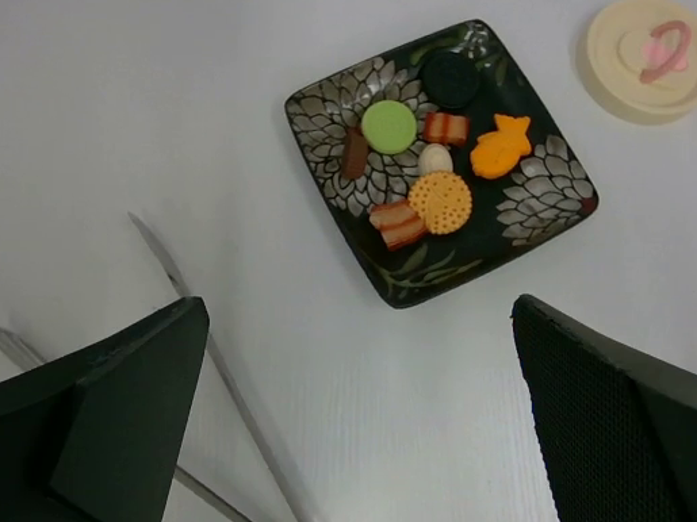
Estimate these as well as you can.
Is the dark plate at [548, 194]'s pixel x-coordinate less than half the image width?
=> no
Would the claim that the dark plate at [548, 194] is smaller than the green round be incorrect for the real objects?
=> yes
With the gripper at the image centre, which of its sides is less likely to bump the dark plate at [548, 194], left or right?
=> left
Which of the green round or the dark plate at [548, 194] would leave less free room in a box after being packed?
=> the dark plate
